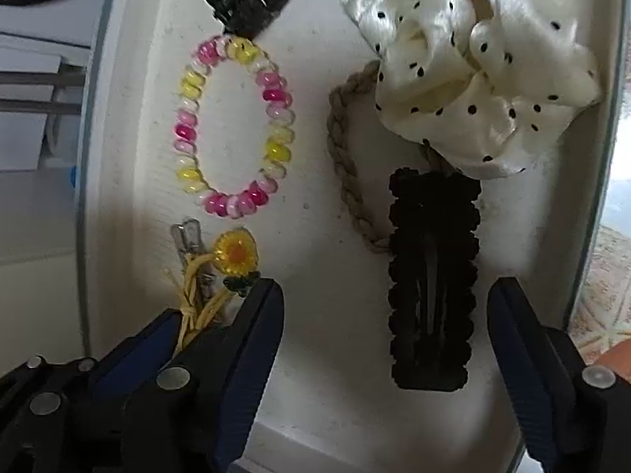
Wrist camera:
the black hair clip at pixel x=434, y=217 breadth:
2.8 centimetres
